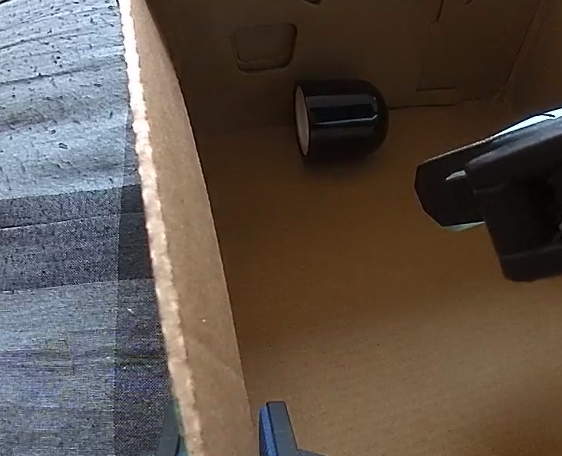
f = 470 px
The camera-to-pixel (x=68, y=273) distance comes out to 19.0 cm.
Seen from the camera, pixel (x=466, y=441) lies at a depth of 16.0 cm.
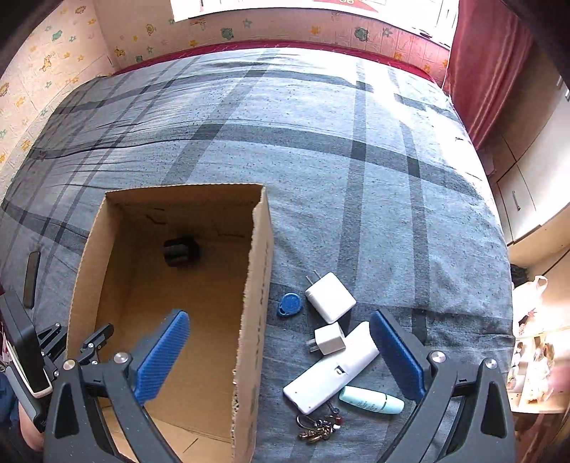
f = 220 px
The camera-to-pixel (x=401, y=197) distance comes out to 32.1 cm.
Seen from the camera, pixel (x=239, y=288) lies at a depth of 27.2 cm.
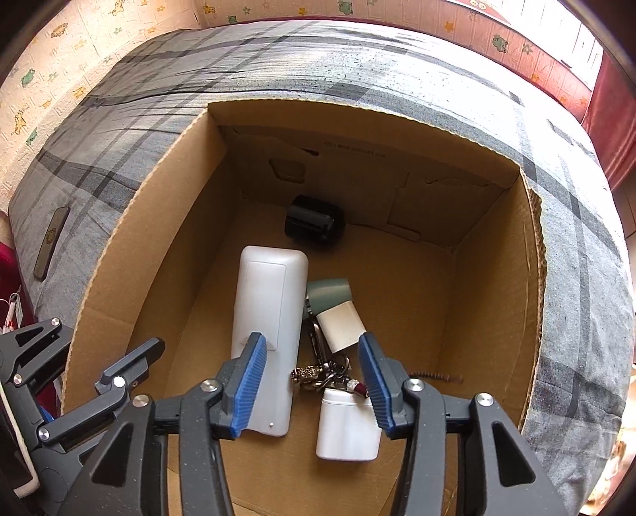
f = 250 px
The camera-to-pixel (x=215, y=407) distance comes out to 7.0 cm.
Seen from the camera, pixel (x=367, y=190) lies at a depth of 17.1 cm.
